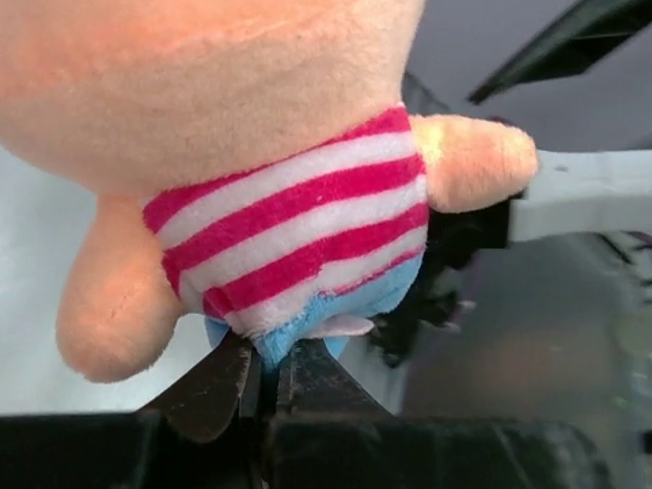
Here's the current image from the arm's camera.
Input: What's the z-distance of the spot at x=648, y=2 from the camera?
1. 0.473 metres
2. 0.776 metres
3. 0.176 metres
4. 0.289 metres
Output: 3.
Input: What's the z-distance of the spot at x=572, y=196 from the camera?
1. 0.136 metres
2. 0.706 metres
3. 0.235 metres
4. 0.407 metres
Output: 4.
Input: What's the z-distance of the spot at x=505, y=241 from the camera?
1. 0.442 metres
2. 0.267 metres
Output: 1.
Input: What's the z-distance of the spot at x=504, y=326 from the camera?
1. 0.349 metres
2. 1.124 metres
3. 2.015 metres
4. 0.627 metres
Output: 4.
Input: What's the z-distance of the spot at x=408, y=71 from the camera?
1. 1.510 metres
2. 3.163 metres
3. 0.344 metres
4. 0.721 metres
Output: 4.
